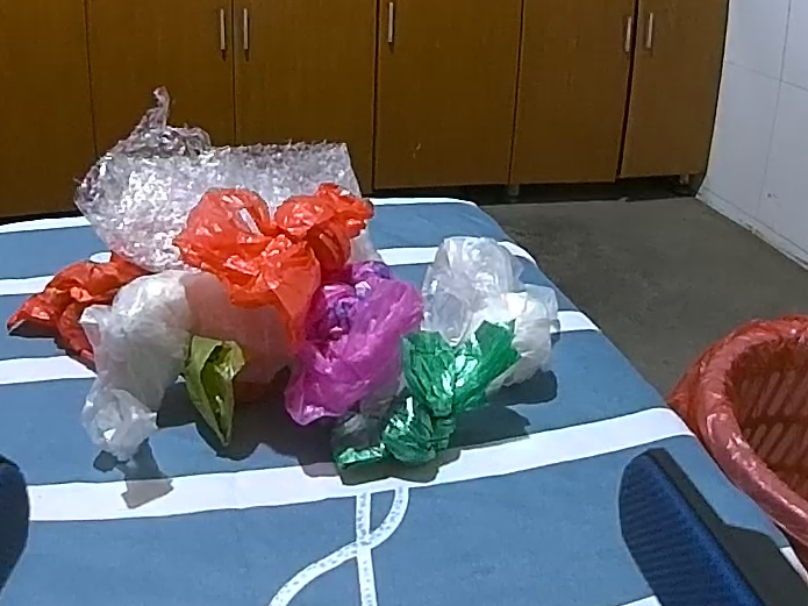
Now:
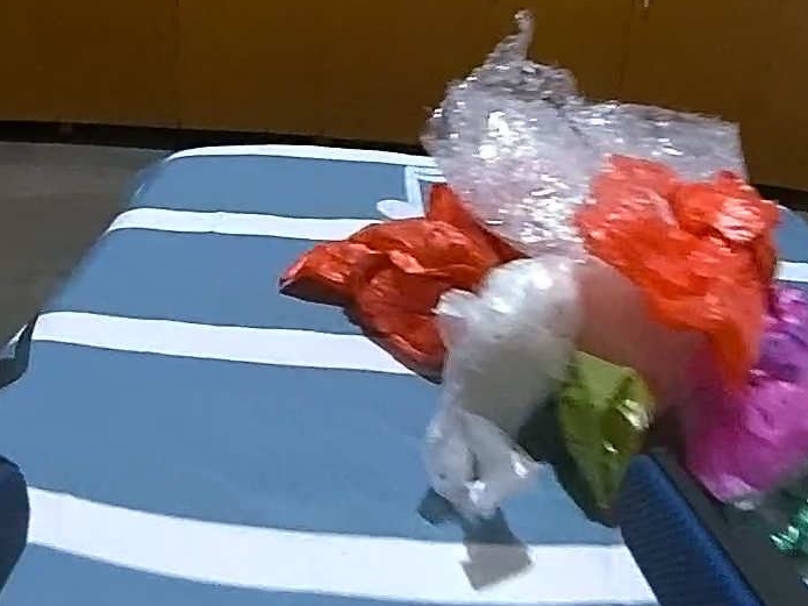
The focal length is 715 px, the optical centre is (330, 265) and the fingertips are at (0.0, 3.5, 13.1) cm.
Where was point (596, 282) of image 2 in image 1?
[197, 283]
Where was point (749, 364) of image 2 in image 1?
[305, 323]
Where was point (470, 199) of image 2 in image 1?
[114, 241]
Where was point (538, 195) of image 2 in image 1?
[168, 229]
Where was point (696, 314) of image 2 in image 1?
[253, 293]
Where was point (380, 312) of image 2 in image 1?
[72, 335]
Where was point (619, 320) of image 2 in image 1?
[217, 309]
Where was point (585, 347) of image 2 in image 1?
[198, 332]
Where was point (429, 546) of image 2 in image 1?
[99, 485]
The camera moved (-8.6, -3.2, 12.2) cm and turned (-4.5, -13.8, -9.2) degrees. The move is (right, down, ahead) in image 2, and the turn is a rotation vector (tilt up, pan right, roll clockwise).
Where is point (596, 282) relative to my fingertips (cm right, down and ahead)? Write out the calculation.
Same point in image 1: (197, 283)
Lens distortion: too large to triangulate
Depth ≈ 27.4 cm
Right of the camera ≈ 10.8 cm
Down from the camera ≈ 0.7 cm
From the fingertips = (right, down, depth) - fingertips = (10.8, 0.7, 27.4) - (0.0, 3.5, 13.1) = (10.8, -2.8, 14.3) cm
Between the fingers? no
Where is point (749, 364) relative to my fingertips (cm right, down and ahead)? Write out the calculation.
Same point in image 1: (305, 323)
Lens distortion: too large to triangulate
Depth ≈ 22.6 cm
Right of the camera ≈ 15.3 cm
Down from the camera ≈ 3.6 cm
From the fingertips = (right, down, depth) - fingertips = (15.3, 3.6, 22.6) - (0.0, 3.5, 13.1) = (15.3, 0.1, 9.5) cm
Between the fingers? no
